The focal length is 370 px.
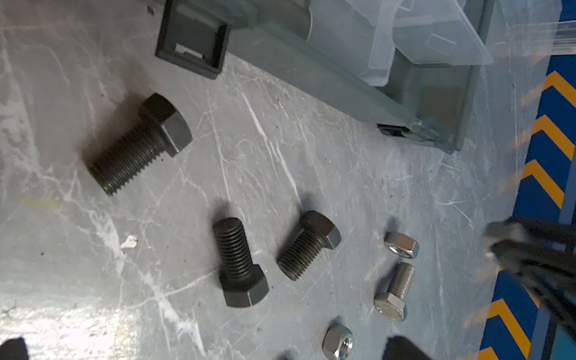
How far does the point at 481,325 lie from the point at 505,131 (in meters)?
0.300

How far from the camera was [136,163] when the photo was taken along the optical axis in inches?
5.30

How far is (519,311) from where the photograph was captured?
2.491ft

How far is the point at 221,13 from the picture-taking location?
121 mm

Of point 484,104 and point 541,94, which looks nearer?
point 484,104

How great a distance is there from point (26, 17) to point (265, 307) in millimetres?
200

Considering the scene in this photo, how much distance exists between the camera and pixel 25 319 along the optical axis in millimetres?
127

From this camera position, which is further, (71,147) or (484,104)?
(484,104)

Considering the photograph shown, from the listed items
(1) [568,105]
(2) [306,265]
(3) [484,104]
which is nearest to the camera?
(2) [306,265]

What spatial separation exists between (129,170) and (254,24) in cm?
7.0

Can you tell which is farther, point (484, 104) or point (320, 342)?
point (484, 104)

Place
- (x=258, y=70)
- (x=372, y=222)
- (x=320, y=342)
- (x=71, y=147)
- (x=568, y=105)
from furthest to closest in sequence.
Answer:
(x=568, y=105) → (x=372, y=222) → (x=320, y=342) → (x=258, y=70) → (x=71, y=147)

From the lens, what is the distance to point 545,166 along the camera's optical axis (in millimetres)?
790

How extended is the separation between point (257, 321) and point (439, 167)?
275 millimetres

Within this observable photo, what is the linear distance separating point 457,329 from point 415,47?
0.434m

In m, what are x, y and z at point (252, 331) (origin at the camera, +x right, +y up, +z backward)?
(-0.025, -0.088, -0.238)

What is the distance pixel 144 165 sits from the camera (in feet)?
0.453

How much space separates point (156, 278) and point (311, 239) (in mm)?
104

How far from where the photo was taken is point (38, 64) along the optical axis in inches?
4.45

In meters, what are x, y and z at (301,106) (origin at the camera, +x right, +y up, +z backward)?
(0.006, 0.043, -0.234)

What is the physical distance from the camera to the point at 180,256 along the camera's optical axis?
181 mm

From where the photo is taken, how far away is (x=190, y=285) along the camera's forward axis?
0.191 metres

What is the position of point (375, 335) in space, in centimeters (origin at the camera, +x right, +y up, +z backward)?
(7.5, -13.4, -38.3)
